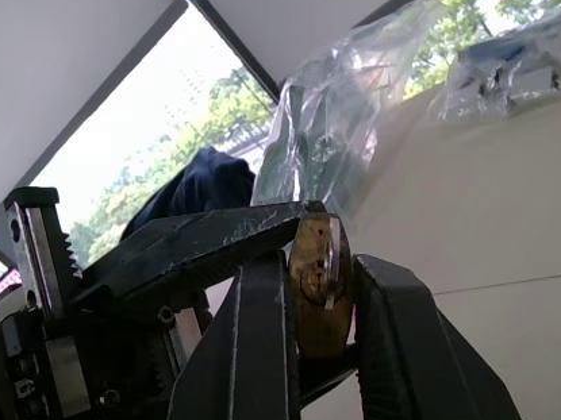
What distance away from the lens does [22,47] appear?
3.421 feet

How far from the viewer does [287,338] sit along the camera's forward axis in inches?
2.70

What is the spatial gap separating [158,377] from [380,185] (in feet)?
1.391

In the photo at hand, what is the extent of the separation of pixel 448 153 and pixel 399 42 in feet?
0.491

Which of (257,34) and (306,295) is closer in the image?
(306,295)

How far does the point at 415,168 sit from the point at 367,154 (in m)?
0.074

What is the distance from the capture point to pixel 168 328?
13.5 cm

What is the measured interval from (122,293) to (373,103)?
0.497 metres

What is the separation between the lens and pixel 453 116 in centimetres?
49.6

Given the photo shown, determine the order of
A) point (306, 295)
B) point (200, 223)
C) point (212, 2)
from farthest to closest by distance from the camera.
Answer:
point (212, 2) → point (200, 223) → point (306, 295)

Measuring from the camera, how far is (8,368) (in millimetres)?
130

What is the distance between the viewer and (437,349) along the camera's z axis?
0.226ft

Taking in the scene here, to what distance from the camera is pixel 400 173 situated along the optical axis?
0.522m

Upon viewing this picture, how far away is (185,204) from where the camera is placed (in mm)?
1013

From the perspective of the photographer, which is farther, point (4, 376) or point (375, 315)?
point (4, 376)

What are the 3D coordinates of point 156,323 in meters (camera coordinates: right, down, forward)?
(-0.032, 0.029, 0.135)

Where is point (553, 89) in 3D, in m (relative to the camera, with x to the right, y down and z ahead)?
(0.218, -0.096, 0.431)

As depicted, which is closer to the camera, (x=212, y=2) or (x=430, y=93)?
(x=430, y=93)

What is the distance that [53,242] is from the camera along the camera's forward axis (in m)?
0.134

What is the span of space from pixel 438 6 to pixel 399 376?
563mm

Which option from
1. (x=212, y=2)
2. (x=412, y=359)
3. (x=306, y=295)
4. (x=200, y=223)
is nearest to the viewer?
(x=412, y=359)

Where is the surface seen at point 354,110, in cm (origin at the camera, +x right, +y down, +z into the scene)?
(8.0, -10.8, 58.6)

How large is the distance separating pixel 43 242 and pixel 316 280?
0.259 ft
